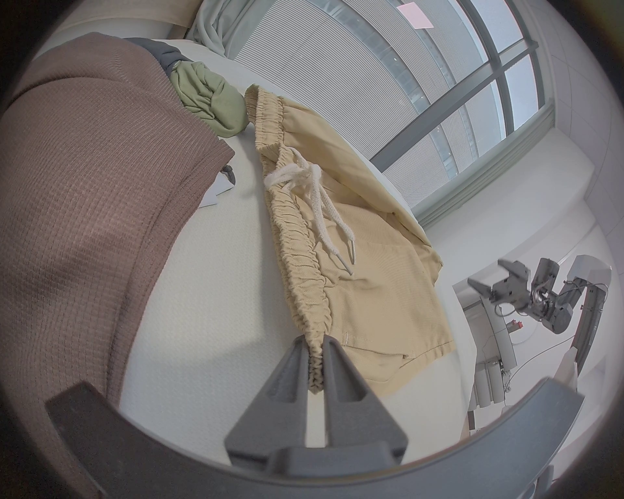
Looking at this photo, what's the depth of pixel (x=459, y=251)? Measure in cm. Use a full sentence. Pixel (x=459, y=251) has a depth from the camera of 150cm.
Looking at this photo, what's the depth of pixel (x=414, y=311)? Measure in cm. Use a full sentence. Pixel (x=414, y=311) has a depth from the camera of 18cm.
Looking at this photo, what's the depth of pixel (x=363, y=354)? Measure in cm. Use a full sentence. Pixel (x=363, y=354) has a depth from the camera of 11cm.
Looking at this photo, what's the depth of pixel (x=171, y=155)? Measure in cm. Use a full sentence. Pixel (x=171, y=155) has a depth from the camera of 6cm.
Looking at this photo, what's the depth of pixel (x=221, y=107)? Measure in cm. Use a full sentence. Pixel (x=221, y=107) has a depth from the camera of 13cm.
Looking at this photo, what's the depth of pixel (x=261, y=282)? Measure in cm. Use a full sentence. Pixel (x=261, y=282) has a depth from the camera of 10cm.
